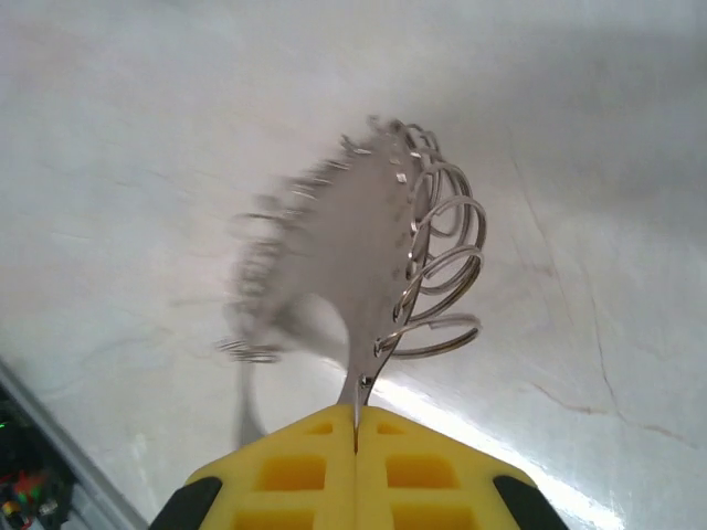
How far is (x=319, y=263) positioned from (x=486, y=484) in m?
0.164

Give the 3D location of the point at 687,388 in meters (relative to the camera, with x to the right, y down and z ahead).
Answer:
(0.116, 0.041, 0.146)

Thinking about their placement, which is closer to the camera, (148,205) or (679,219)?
(679,219)

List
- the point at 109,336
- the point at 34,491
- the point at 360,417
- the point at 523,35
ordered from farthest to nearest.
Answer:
the point at 34,491 → the point at 109,336 → the point at 523,35 → the point at 360,417

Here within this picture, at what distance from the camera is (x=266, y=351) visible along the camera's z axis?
244mm

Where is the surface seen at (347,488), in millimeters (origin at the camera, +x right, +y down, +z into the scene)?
(0, 31, 61)

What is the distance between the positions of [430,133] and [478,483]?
15.5 cm

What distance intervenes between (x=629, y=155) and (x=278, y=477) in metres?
0.154

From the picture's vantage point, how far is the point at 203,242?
26.5 cm

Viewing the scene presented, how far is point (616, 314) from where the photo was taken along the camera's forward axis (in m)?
0.156

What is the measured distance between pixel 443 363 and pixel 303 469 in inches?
5.12

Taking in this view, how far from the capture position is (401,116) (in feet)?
0.635

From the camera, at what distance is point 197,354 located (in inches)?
10.83

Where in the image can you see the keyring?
[354, 260]

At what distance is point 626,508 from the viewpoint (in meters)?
0.158

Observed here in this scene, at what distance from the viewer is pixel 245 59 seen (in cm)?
23.9

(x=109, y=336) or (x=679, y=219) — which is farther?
(x=109, y=336)

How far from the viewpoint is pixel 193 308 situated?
0.898 feet
